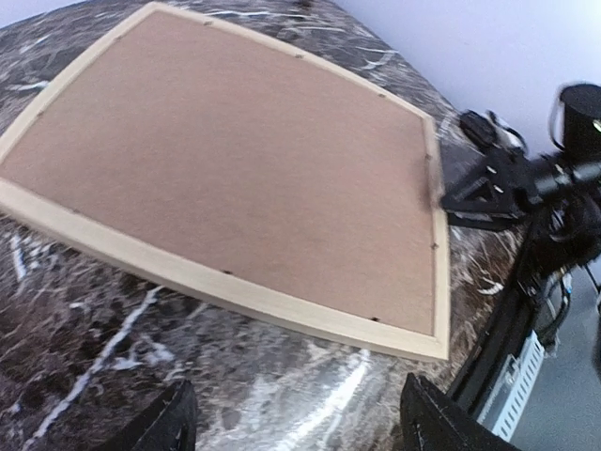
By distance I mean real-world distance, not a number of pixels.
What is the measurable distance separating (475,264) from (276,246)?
0.860 feet

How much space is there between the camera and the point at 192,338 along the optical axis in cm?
21.4

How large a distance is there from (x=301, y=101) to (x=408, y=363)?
29.3 cm

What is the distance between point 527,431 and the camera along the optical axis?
0.263m

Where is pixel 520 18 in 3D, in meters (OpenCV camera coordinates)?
(0.420, -0.382, 0.400)

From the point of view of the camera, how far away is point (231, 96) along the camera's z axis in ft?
1.015

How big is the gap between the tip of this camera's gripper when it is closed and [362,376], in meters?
0.175

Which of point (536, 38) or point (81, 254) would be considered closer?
point (81, 254)

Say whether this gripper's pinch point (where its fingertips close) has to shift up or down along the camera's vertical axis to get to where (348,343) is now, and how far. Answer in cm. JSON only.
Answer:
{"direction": "down", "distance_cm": 4.0}

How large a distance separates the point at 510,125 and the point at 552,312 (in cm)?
37.3

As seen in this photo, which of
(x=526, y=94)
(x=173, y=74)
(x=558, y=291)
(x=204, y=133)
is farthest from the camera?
(x=526, y=94)

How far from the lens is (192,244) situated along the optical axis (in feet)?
0.743

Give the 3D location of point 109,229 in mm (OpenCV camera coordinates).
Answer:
(-131, 2, 206)

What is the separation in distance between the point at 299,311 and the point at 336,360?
57mm

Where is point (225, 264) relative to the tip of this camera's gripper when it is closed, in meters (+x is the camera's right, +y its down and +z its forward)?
(-0.050, -0.027, 0.136)

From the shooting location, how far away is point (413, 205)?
32.7cm

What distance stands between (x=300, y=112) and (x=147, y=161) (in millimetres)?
171

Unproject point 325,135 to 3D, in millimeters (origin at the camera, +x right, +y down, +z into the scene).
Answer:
(35, -95, 329)

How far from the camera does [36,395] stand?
5.97 inches

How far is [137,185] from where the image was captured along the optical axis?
0.758ft

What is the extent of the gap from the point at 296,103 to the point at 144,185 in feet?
0.621

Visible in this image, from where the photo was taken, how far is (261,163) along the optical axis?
0.282 meters

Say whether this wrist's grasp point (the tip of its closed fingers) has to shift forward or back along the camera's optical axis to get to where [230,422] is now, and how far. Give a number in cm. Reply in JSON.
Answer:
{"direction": "forward", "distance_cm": 10.2}

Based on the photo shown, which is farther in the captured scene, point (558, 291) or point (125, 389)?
point (558, 291)

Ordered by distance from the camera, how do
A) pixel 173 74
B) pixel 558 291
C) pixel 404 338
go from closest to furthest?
pixel 404 338
pixel 173 74
pixel 558 291

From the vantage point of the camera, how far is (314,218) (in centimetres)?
27.4

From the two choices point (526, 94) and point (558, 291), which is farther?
point (526, 94)
